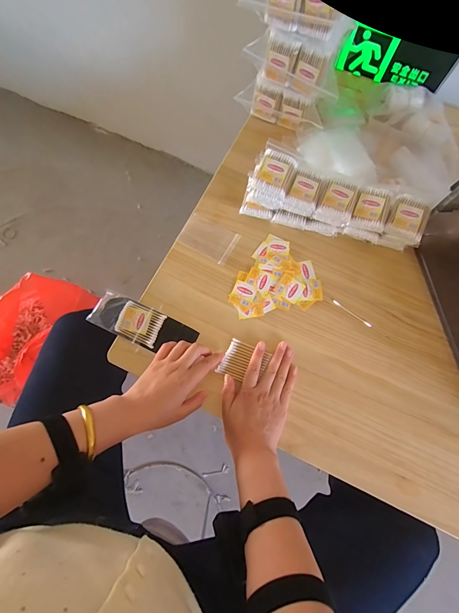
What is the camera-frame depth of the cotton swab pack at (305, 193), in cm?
53.8
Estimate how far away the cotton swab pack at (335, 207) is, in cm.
53.1
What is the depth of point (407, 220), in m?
0.51
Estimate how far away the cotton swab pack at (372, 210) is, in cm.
51.7
